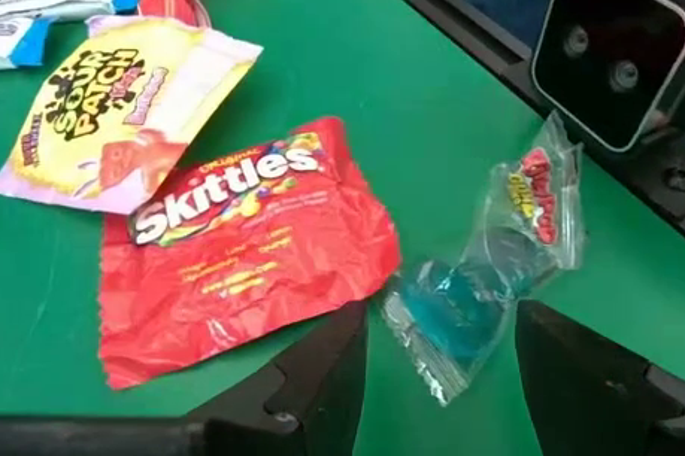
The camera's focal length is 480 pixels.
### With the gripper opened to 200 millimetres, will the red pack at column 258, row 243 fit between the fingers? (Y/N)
Y

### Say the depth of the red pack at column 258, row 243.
Approximately 132 millimetres

